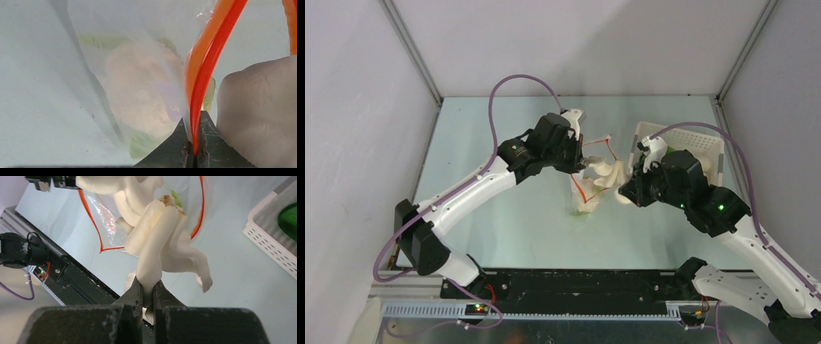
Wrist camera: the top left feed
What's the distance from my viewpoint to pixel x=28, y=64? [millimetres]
343 mm from the camera.
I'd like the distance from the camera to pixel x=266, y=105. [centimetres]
That's 11 cm.
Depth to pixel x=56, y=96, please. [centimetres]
35 cm from the camera.
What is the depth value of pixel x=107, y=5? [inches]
It's roughly 14 in from the lens.
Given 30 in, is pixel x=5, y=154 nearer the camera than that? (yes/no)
Yes.
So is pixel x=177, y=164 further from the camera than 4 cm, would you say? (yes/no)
Yes.
